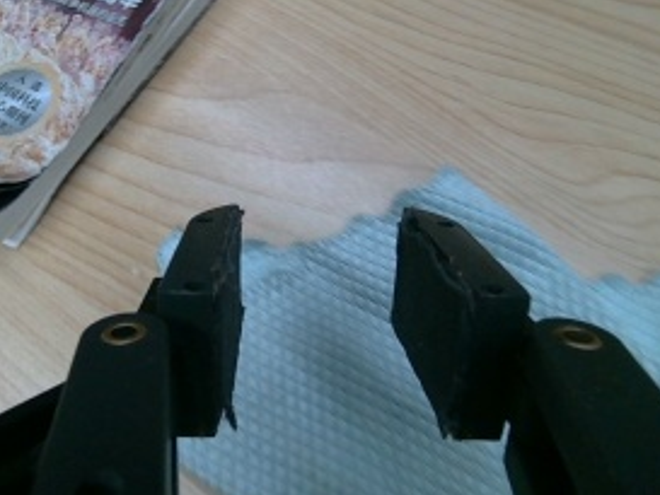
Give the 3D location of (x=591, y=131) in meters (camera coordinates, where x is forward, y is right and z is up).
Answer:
(0.159, 0.075, 0.034)

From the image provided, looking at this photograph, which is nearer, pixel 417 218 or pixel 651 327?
pixel 417 218

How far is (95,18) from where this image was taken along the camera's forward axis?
15.6cm

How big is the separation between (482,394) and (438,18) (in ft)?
0.438

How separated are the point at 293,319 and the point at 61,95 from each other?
0.097 meters

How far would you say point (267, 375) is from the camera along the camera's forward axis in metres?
0.130

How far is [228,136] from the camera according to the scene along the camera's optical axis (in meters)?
0.155

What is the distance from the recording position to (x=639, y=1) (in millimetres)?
176

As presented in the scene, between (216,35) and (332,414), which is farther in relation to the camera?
(216,35)

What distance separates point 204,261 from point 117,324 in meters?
0.017

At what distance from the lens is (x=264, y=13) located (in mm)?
171

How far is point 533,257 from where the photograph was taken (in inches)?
5.63

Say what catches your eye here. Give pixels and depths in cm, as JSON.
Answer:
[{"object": "blue cloth", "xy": [371, 353], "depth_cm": 13.6}]

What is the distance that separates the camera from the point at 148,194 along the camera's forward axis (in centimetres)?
14.8

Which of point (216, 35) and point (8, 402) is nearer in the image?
point (8, 402)

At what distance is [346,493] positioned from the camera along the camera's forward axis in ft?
0.409

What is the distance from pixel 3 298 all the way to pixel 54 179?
36 millimetres

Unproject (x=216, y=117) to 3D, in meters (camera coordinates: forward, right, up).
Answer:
(0.158, -0.035, 0.040)
